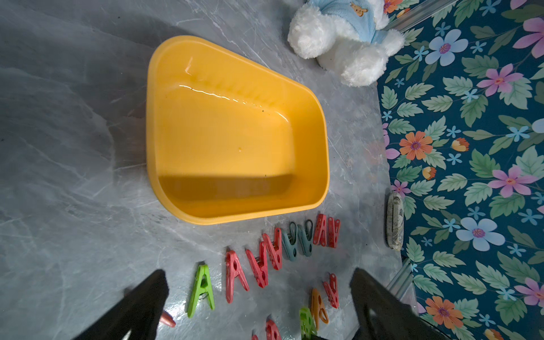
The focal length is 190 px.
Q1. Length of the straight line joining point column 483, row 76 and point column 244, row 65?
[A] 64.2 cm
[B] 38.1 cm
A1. A

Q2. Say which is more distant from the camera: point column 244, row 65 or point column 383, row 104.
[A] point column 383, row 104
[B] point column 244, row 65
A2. A

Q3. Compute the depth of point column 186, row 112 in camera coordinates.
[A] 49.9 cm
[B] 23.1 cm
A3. B

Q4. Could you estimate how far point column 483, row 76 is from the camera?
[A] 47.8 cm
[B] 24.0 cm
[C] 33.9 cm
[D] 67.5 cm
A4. A

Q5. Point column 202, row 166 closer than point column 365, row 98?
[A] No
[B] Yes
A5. B

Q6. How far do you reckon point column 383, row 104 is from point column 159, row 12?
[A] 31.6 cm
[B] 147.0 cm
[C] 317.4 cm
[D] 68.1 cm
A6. D

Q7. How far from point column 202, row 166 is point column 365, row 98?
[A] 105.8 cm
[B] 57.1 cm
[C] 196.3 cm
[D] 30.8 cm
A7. B

